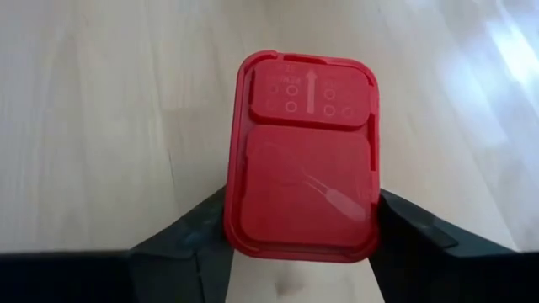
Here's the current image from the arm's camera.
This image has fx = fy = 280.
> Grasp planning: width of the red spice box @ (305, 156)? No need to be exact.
4 centimetres
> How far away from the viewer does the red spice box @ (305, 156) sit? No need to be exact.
8 centimetres
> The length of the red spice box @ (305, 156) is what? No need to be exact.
6 centimetres
